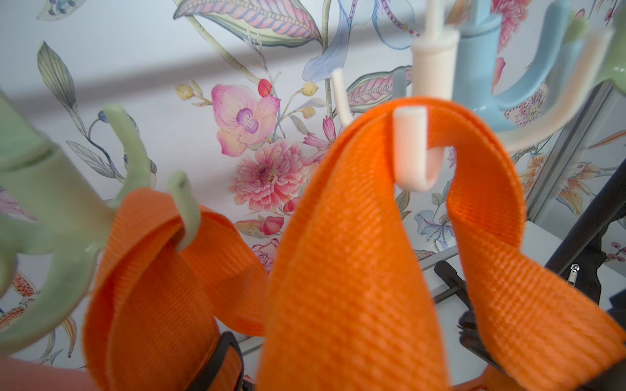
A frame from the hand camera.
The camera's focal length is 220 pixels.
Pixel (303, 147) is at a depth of 12.8 inches.
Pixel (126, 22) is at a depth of 8.0 inches.
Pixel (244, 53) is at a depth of 9.6 inches.
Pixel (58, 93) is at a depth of 8.3 inches.
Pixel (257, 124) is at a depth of 11.2 inches.
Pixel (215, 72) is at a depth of 9.6 inches.
